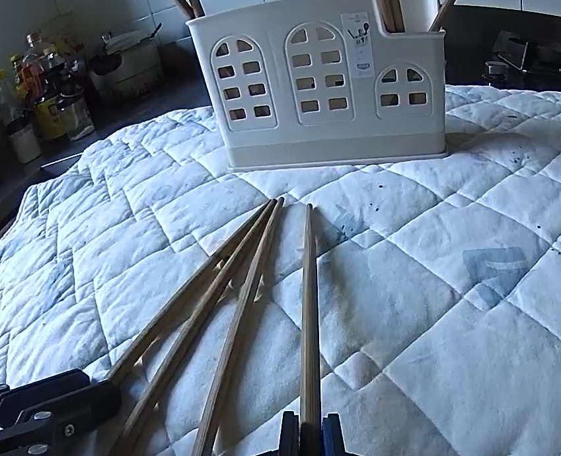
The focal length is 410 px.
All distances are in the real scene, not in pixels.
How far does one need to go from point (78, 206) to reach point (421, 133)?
0.35m

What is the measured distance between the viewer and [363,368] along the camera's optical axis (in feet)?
0.54

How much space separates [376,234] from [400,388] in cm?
11.1

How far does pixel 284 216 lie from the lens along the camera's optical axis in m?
0.28

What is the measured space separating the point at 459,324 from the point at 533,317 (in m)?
0.04

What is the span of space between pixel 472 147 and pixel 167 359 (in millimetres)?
302

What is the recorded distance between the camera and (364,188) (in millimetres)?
296

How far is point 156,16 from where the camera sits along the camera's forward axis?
1.06m

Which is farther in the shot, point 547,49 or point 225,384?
point 547,49

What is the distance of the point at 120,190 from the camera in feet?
1.35

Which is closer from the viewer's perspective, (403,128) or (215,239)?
(215,239)

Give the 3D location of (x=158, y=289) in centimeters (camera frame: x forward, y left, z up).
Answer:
(24.2, 7.5, -3.6)

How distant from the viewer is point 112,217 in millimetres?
355

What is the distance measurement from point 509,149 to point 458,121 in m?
0.08

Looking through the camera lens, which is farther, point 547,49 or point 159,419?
point 547,49

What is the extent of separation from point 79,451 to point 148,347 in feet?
0.22

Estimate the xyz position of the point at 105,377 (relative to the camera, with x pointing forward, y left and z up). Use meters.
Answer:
(0.181, 0.090, -0.070)

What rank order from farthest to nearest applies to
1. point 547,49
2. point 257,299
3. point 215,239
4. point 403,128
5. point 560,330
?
point 547,49
point 403,128
point 215,239
point 257,299
point 560,330

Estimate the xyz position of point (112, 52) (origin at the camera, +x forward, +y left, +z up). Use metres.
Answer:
(0.908, 0.421, 0.467)

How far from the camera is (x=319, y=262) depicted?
23.3cm

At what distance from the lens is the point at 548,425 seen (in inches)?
4.70

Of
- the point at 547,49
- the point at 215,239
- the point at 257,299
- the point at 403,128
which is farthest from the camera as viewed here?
the point at 547,49

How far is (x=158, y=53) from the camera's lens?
1097mm
